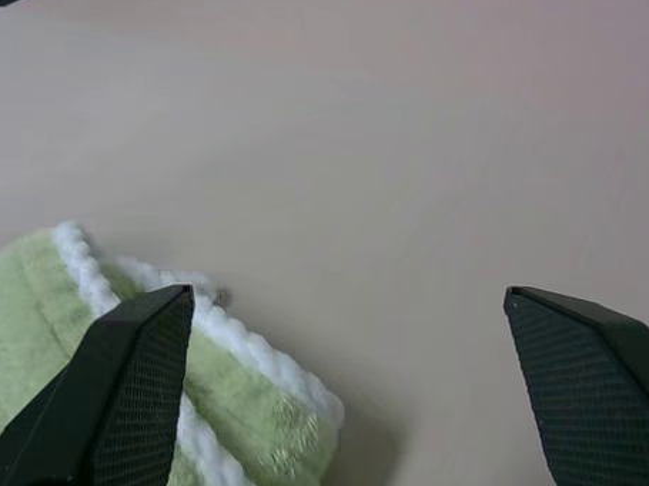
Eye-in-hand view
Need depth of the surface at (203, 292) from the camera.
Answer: 21.2cm
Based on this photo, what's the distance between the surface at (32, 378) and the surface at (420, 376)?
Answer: 12.2cm
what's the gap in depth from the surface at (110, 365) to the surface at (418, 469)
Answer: 8.8cm
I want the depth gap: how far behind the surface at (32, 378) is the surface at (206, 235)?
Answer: 6.9cm
